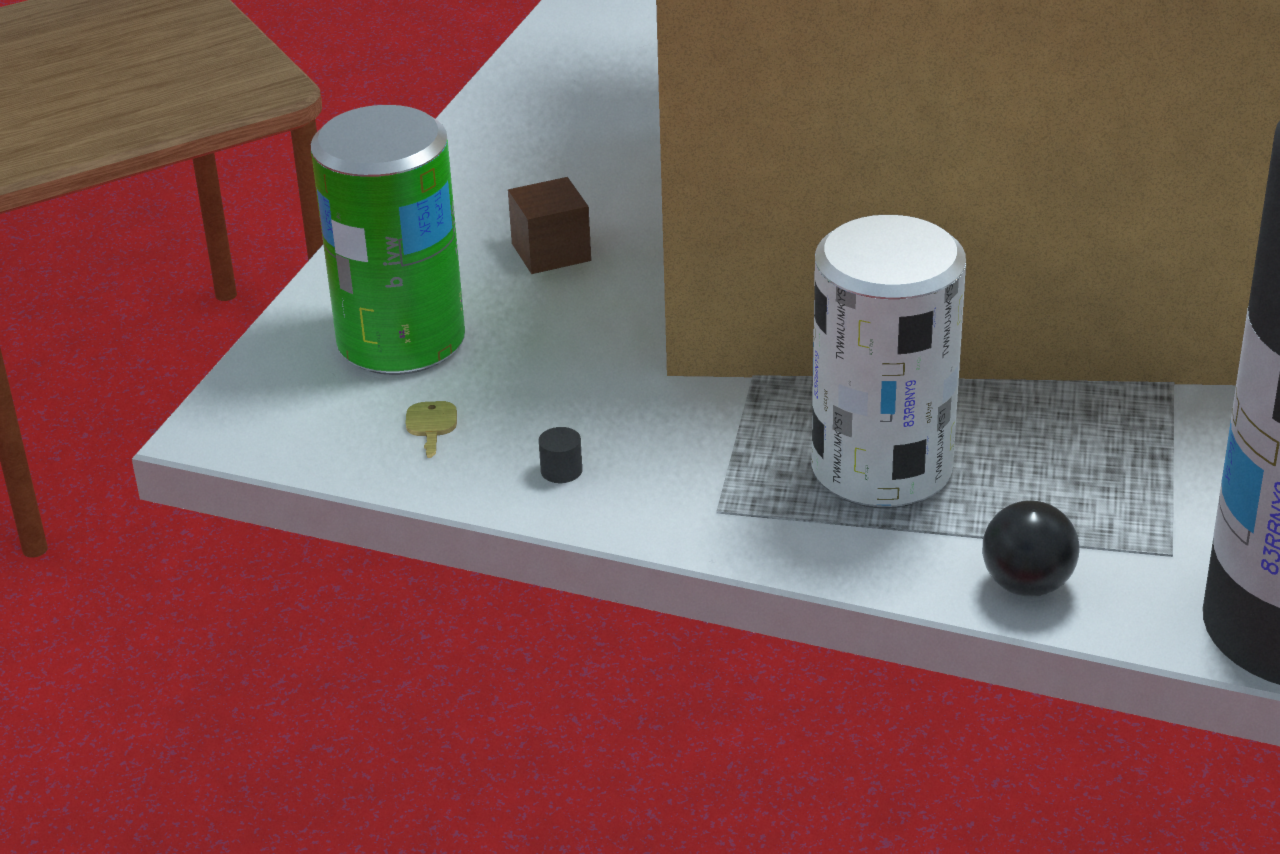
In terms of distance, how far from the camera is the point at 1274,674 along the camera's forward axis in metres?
0.944

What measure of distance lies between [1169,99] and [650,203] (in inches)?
13.43

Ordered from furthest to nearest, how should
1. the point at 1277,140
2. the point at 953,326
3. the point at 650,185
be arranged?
the point at 650,185 → the point at 953,326 → the point at 1277,140

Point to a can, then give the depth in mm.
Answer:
(389, 238), 1096 mm

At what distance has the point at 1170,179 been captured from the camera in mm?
1054

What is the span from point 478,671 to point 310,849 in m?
0.286

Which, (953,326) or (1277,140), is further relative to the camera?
(953,326)

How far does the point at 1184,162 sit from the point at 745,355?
23.1cm

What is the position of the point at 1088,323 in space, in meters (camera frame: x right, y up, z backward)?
(0.217, 0.050, -1.104)

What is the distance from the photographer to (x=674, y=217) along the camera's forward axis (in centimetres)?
108.5

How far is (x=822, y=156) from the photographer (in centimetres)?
106.0

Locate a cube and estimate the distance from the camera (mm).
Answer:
[549,225], 1208 mm

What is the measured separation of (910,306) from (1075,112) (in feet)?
0.450

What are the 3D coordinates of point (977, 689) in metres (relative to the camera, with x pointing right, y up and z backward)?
(0.345, -0.268, -2.324)

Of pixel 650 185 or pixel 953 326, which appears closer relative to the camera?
pixel 953 326

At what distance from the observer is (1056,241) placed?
107.8 centimetres

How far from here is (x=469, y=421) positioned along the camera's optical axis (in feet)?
3.655

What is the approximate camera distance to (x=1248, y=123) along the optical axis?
1034mm

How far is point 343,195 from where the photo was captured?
3.564ft
